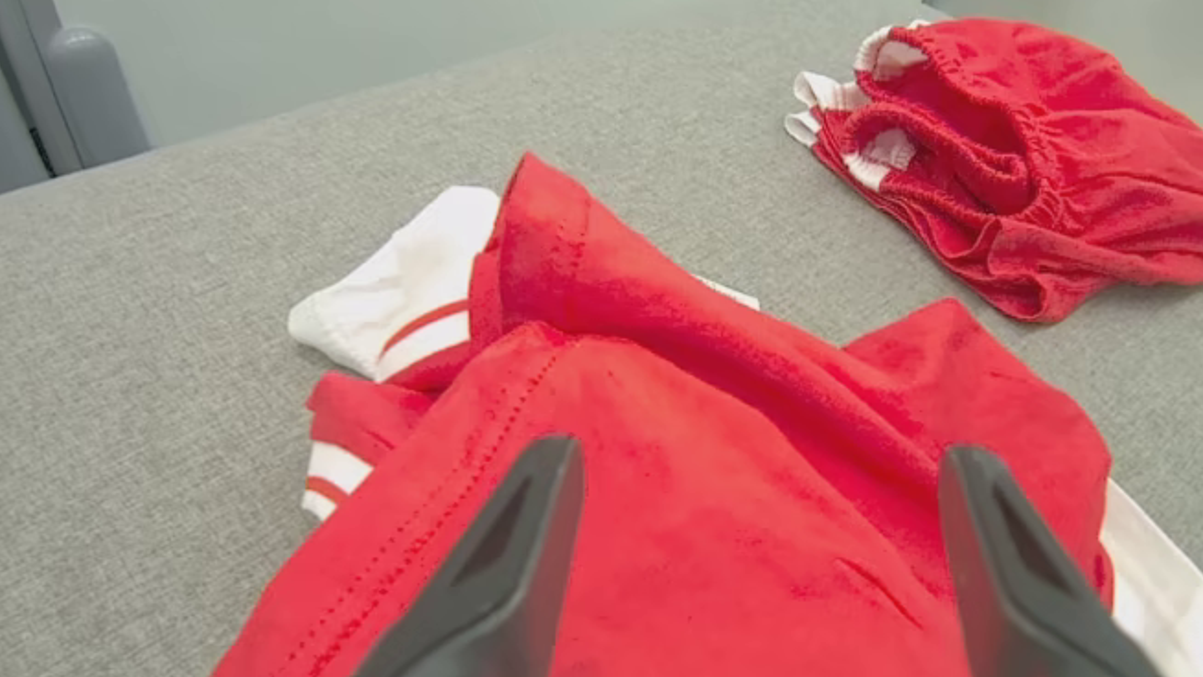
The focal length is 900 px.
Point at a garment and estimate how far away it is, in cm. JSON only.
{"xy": [990, 129], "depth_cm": 35.6}
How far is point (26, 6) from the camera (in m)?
0.54
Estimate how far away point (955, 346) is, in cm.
23.8
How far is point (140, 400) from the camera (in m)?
0.24
